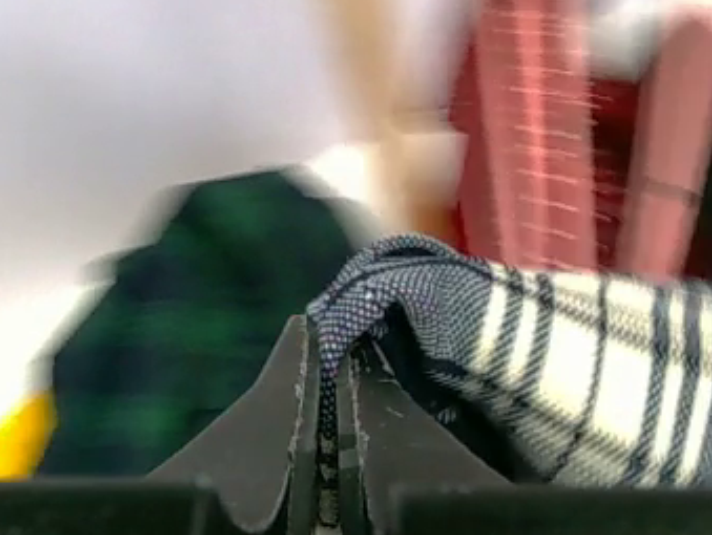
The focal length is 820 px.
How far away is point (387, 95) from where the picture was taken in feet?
1.142

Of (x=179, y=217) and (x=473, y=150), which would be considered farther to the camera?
(x=179, y=217)

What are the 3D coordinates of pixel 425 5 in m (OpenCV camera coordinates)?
(0.073, -0.278, 0.853)

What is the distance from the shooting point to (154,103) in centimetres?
78.3

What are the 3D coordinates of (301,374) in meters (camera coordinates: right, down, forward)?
(-0.007, 0.013, 0.105)

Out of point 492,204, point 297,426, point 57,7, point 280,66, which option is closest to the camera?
point 297,426

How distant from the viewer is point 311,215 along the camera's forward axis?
672 millimetres

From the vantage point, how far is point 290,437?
3.38 inches

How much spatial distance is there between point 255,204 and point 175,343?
12.9cm

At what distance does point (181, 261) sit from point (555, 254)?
1.209 feet

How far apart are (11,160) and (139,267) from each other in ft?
0.619

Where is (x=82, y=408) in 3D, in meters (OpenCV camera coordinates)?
(-0.210, 0.108, 0.634)

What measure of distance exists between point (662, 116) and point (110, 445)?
44.4 cm

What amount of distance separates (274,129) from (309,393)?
797 mm

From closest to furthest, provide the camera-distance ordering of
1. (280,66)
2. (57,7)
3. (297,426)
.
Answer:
(297,426)
(57,7)
(280,66)

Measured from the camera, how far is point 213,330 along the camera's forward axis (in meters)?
0.649

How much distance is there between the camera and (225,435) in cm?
9.0

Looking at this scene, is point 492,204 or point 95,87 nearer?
point 492,204

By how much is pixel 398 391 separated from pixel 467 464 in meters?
0.024

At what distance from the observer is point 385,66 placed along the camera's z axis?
0.335 m

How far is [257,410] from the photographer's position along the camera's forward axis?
9.7 cm

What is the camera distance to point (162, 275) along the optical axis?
26.34 inches

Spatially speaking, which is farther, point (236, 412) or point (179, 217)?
point (179, 217)
